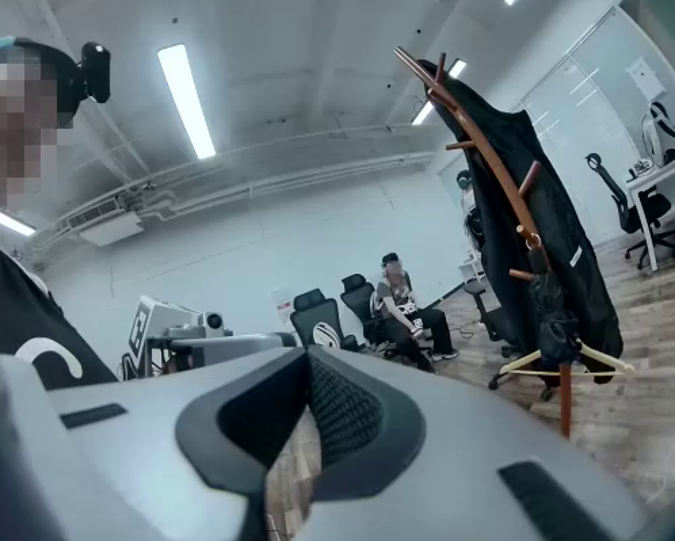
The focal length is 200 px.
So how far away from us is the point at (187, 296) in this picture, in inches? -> 102.1 inches
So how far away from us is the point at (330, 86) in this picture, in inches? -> 94.0 inches
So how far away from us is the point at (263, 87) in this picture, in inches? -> 78.5 inches
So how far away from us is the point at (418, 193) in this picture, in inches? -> 157.1 inches
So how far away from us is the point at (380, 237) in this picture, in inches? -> 140.9 inches
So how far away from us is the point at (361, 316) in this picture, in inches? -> 93.8 inches
